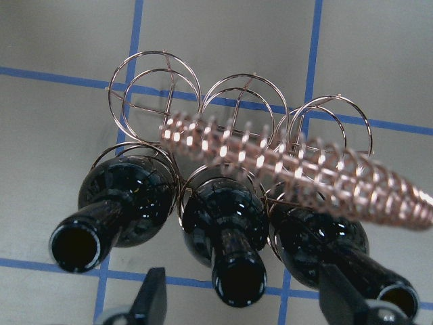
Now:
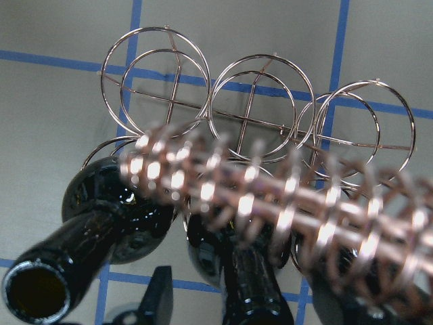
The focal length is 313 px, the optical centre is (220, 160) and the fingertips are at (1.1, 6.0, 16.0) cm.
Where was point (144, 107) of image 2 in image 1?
[141, 119]
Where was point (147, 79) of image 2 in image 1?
[144, 95]
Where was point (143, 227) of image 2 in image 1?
[146, 215]
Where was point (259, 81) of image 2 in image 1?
[242, 97]
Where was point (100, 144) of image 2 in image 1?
[104, 150]
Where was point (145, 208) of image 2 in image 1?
[148, 199]
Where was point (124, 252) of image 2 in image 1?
[129, 236]
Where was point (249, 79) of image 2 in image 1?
[234, 95]
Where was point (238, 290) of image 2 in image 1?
[223, 249]
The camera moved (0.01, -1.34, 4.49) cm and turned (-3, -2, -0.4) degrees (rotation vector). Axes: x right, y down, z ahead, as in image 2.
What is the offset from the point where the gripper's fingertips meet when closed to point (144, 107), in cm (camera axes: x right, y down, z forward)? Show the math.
Match in image 1: (141, 119)
Lens distortion: small
With the camera's turn undone = (141, 119) rotated by (3, 2, 0.4) degrees = (152, 102)
Shift in x = 152 - 144 = 8 px, too small to triangulate
Depth ≈ 35.9 cm
Right of the camera = (x - centre x) * depth / focal length = (144 - 220) * 35.9 / 313 = -8.7 cm
Down from the camera = (y - centre y) * depth / focal length = (107 - 160) * 35.9 / 313 = -6.1 cm
From the fingertips = (right, down, depth) - fingertips = (-8.7, -6.1, 35.9) - (1.1, 6.0, 16.0) = (-9.8, -12.1, 19.9) cm
Between the fingers? no
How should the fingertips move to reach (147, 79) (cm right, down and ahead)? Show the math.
Match in image 1: (144, 95)
Lens distortion: small
With the camera's turn undone = (144, 95) rotated by (3, 2, 0.4) degrees = (155, 78)
Shift in x = 155 - 147 = 8 px, too small to triangulate
Depth ≈ 35.7 cm
Right of the camera = (x - centre x) * depth / focal length = (147 - 220) * 35.7 / 313 = -8.3 cm
Down from the camera = (y - centre y) * depth / focal length = (79 - 160) * 35.7 / 313 = -9.2 cm
From the fingertips = (right, down, depth) - fingertips = (-8.3, -9.2, 35.7) - (1.1, 6.0, 16.0) = (-9.4, -15.2, 19.7) cm
Between the fingers? no
